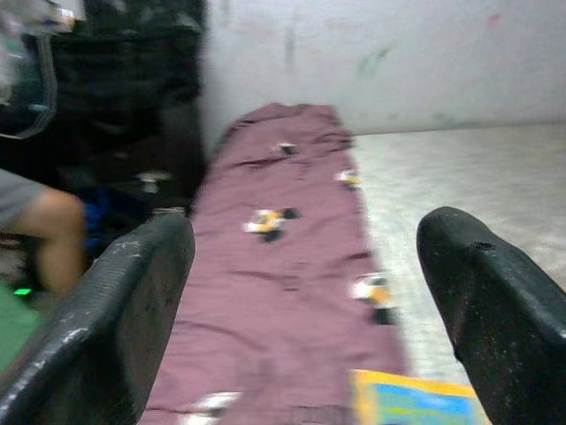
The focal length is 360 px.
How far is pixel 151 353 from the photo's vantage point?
0.241 feet

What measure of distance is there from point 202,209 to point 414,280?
523mm

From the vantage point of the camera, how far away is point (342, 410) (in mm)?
408

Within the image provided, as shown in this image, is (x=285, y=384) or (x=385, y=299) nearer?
(x=285, y=384)

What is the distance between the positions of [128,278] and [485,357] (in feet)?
0.228

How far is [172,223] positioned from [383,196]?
0.852 meters

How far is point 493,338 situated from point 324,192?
841 millimetres

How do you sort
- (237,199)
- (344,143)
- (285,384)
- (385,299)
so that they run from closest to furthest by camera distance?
(285,384) → (385,299) → (237,199) → (344,143)

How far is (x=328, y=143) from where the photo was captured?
1.147m

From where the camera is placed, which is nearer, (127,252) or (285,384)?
(127,252)

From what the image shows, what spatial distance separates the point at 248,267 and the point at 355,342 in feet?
0.854

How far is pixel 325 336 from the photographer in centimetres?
51.5

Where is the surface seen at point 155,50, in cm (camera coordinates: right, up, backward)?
(-33.5, 41.2, -92.1)

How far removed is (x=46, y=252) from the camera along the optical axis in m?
0.908

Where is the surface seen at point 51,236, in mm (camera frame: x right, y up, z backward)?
(-583, -63, -893)

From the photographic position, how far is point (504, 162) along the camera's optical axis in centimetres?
99.2

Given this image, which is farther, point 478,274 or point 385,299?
point 385,299

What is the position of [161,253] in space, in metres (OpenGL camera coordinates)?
(-0.026, -0.009, -0.076)

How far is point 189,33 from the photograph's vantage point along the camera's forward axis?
102.7 centimetres

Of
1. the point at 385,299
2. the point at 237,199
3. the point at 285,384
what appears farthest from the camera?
the point at 237,199

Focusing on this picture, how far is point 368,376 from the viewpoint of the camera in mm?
447

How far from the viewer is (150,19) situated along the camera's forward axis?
117.0 cm

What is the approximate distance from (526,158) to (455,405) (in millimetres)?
833
